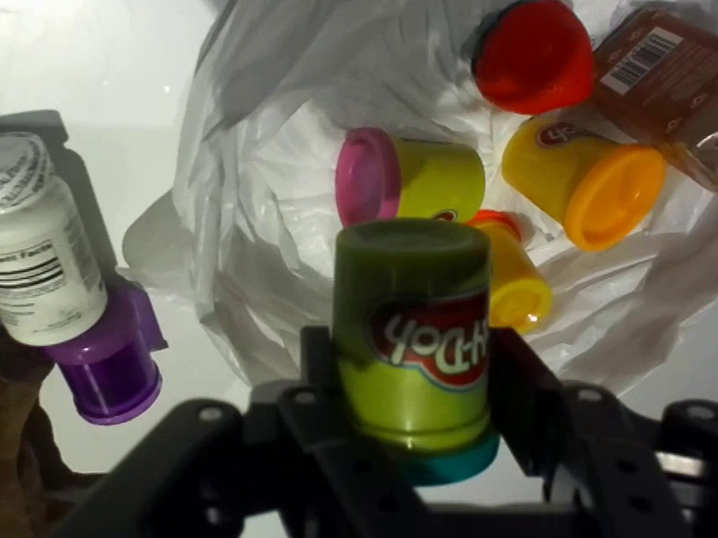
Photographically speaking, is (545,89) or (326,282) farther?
(326,282)

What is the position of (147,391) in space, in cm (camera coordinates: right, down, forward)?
(-10.5, 6.1, 30.3)

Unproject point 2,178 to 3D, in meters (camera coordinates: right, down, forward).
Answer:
(-0.132, -0.034, 0.221)

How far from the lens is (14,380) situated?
279 mm

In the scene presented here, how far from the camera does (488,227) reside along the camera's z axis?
339 millimetres

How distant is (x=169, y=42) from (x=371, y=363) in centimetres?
17.7

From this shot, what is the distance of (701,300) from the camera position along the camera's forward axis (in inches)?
12.18

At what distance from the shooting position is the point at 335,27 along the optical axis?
10.09 inches

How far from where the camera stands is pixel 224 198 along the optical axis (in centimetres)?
25.8

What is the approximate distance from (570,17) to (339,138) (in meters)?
0.105

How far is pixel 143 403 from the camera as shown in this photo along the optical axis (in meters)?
0.301

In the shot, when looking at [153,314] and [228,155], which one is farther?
[153,314]

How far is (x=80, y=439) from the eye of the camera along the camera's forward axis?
1.212ft

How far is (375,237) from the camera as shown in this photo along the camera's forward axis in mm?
151

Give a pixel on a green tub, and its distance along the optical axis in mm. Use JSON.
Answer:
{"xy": [422, 379], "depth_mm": 140}

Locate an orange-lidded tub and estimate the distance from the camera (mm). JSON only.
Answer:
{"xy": [572, 178], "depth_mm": 278}

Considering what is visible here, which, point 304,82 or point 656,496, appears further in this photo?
point 304,82

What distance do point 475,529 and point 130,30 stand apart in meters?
0.228

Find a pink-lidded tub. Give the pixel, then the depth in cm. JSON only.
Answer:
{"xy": [413, 178], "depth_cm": 27.2}

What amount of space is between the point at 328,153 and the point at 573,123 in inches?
4.49
